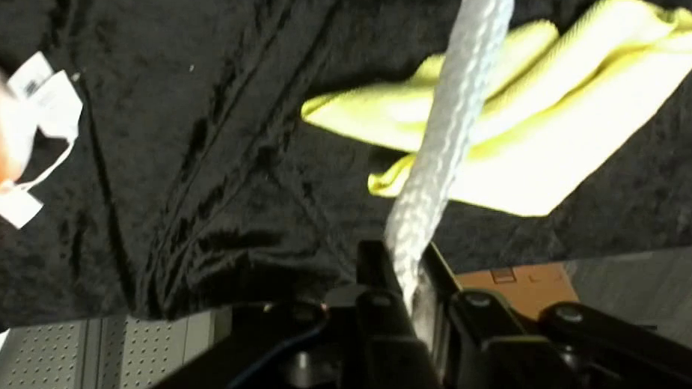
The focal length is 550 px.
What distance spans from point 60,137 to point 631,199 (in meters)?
0.442

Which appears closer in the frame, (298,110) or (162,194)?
(298,110)

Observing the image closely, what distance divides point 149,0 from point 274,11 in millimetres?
72

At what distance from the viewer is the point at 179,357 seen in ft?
3.839

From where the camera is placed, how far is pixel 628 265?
212.0cm

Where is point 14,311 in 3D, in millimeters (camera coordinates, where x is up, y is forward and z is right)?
(-115, 510, -324)

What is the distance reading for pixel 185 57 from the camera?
33.4 cm

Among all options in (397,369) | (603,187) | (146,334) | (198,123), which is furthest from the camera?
(146,334)

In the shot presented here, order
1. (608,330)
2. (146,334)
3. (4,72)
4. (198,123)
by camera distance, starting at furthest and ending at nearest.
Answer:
(146,334)
(198,123)
(4,72)
(608,330)

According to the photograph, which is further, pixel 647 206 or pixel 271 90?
pixel 647 206

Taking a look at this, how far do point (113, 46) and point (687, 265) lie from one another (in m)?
2.319

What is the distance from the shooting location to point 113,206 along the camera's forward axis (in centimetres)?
42.1

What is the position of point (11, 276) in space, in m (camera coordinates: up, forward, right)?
(-0.074, 0.472, -0.303)

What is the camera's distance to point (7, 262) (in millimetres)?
458

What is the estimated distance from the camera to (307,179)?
419 millimetres

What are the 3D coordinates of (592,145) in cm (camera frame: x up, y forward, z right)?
(3.2, 37.2, 15.8)

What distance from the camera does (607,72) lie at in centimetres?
33.6

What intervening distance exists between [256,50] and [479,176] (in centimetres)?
17.2

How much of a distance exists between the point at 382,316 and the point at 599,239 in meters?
0.436

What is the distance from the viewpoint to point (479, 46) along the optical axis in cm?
14.3

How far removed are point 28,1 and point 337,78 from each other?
18.7 centimetres

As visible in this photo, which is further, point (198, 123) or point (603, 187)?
point (603, 187)

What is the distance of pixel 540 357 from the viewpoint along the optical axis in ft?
0.333
